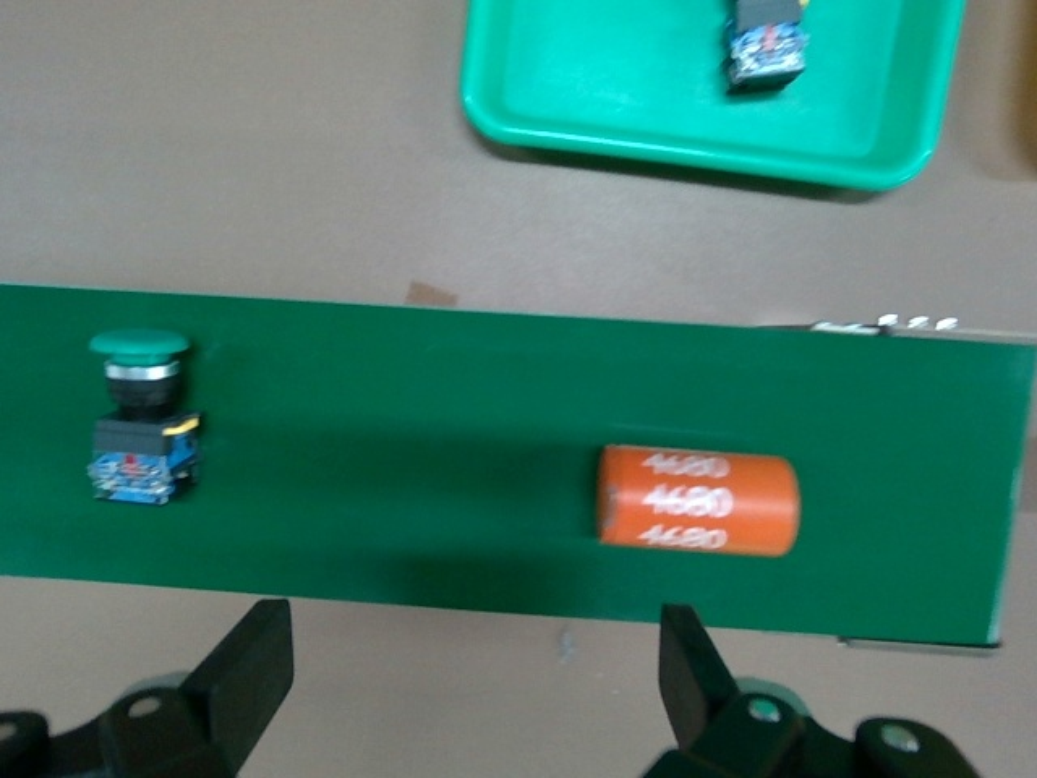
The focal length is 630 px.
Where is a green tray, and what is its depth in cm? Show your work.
Location: (595, 76)
Edges: (462, 94), (945, 94)
Size in the image = 945 − 462 = 483 px
Physical size ≈ 25.4 cm
Distance from the camera = focal length × physical size / size in the image = 630 × 25.4 / 483 = 33.1 cm
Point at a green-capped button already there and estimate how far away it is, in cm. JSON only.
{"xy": [132, 347], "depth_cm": 28.4}
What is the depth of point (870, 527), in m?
0.305
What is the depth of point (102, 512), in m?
0.312
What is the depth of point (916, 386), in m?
0.296
